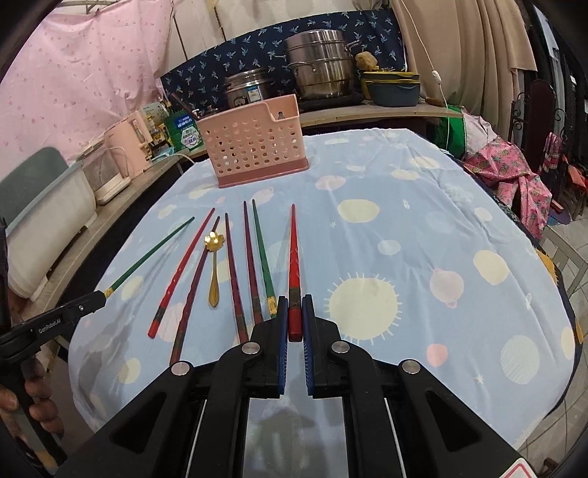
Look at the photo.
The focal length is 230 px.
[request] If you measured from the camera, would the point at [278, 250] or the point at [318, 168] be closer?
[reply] It's the point at [278, 250].
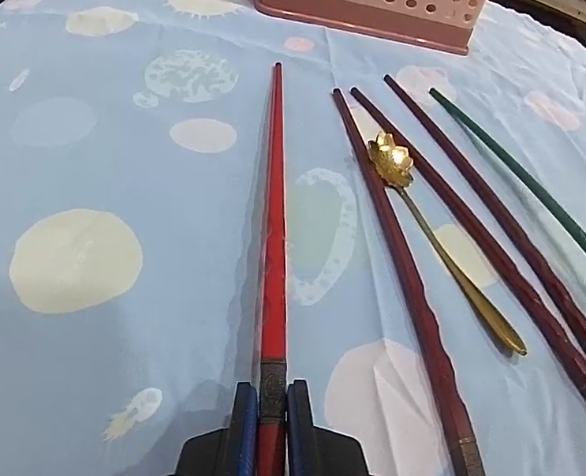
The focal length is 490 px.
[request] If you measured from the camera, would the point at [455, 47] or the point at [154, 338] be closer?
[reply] It's the point at [154, 338].
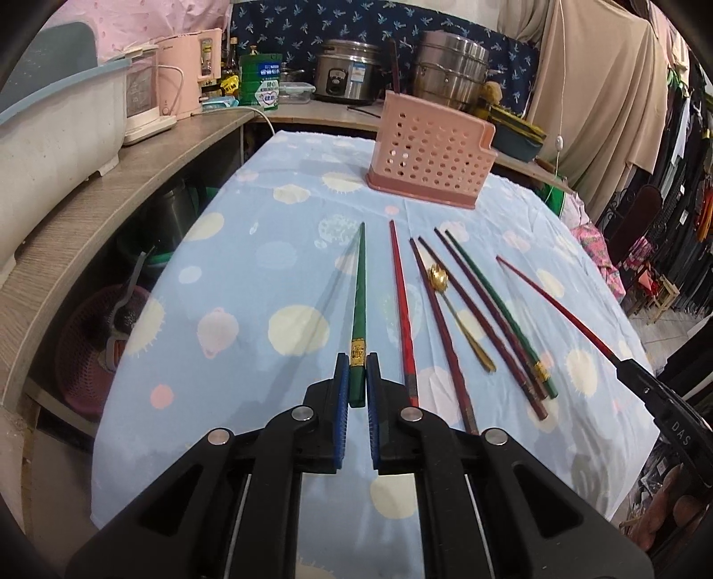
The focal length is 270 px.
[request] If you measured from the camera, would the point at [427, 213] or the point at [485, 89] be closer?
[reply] It's the point at [427, 213].
